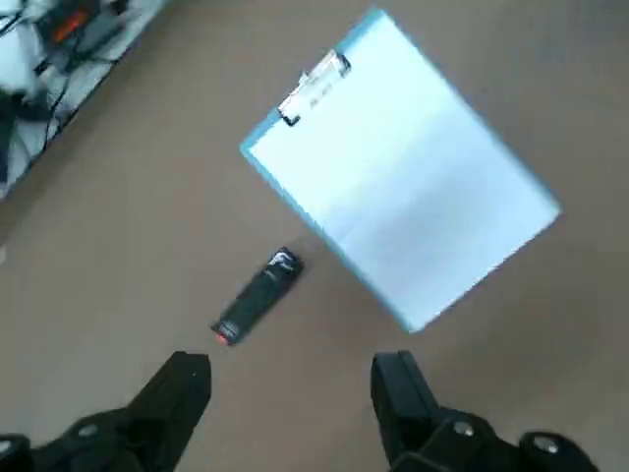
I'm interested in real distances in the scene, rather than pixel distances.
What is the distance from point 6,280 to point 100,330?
141mm

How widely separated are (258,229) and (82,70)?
0.898 ft

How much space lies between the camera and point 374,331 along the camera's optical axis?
0.471 metres

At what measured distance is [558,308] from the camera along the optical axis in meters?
0.448

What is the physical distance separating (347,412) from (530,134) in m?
0.402

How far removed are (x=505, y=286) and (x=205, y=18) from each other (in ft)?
1.527

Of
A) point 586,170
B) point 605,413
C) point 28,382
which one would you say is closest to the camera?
point 586,170

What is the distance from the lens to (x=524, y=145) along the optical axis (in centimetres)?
42.2

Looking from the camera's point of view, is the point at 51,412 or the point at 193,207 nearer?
the point at 193,207

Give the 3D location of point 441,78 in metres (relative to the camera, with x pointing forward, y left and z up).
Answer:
(0.415, -0.136, 0.178)

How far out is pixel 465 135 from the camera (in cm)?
42.3

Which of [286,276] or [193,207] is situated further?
[193,207]

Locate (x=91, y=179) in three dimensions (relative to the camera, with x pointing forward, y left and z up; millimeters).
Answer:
(468, 280, 75)

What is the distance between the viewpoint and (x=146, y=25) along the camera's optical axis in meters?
0.434

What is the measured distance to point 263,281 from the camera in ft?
1.311

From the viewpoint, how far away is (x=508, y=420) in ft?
1.560

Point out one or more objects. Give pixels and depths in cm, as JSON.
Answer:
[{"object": "stapler", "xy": [257, 297], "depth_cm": 40.4}]

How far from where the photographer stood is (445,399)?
478 millimetres
